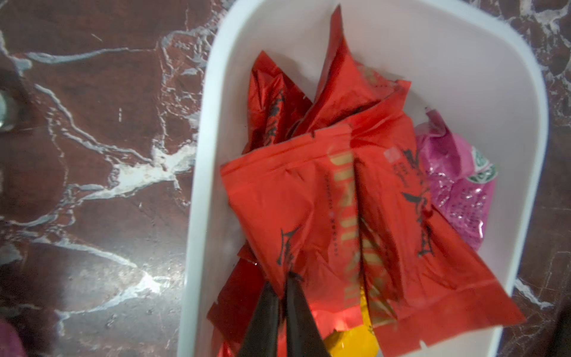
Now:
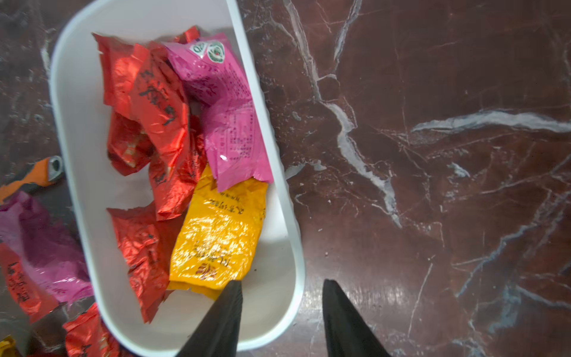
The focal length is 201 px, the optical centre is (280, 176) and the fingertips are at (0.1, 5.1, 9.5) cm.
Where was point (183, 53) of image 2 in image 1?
[464, 154]
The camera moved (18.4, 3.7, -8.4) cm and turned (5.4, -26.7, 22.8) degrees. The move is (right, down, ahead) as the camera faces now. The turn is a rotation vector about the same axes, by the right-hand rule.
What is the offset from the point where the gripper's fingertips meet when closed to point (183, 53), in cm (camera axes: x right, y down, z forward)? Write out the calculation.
Same point in image 1: (464, 154)
Lens distortion: small
Without the rotation = (464, 154) rotated by (-5.4, 26.7, -22.8) degrees = (725, -1)
Shift in x = 725 - 183 = 542 px
Pixels from centre = 725 - 280 = 445 px
Depth = (focal length * move right - pixels from centre * move ahead) / shift = (201 * 18.4 - 445 * (-8.4)) / 542 = (3698.4 - (-3738)) / 542 = 7436.4 / 542 = 13.7 cm
Right of the camera ~ -6.7 cm
Down from the camera ~ -7.8 cm
From the fingertips = (right, down, depth) - fingertips = (-6.7, -7.8, 13.7) - (0.1, 5.1, 9.5) = (-6.8, -12.9, 4.2) cm
Between the fingers? no
